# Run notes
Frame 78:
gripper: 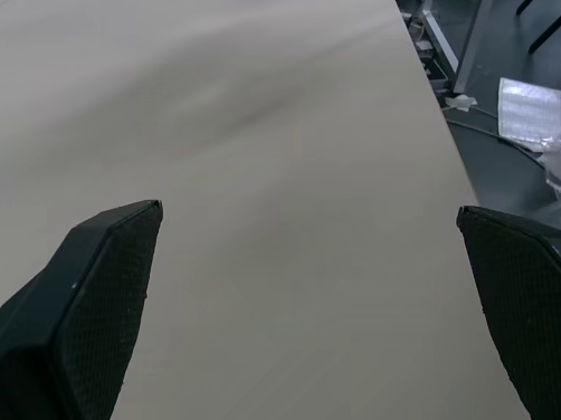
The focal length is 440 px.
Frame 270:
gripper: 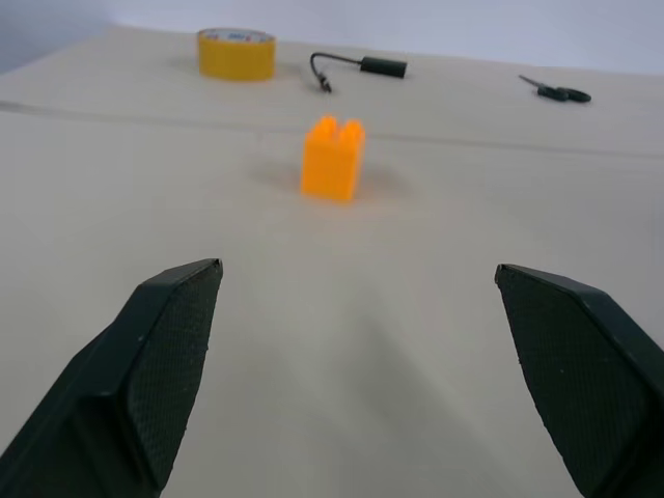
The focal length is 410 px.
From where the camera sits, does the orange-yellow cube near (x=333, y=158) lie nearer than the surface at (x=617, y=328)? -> No
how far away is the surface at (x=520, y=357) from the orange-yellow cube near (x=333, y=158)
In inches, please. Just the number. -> 6.5
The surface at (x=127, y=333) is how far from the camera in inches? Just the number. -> 2.5
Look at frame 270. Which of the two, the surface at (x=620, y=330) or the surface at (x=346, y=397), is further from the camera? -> surface at (x=346, y=397)
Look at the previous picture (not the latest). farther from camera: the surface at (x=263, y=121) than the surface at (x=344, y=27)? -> No
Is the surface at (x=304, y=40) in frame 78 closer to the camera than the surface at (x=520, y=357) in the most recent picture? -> No
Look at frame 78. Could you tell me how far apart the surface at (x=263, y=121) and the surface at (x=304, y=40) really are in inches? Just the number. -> 5.0
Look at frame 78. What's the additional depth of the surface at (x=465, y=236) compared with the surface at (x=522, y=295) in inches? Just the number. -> 0.9
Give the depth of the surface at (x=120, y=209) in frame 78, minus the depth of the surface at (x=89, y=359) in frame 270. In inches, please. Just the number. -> 1.4
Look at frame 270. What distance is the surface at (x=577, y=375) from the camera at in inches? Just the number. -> 2.8
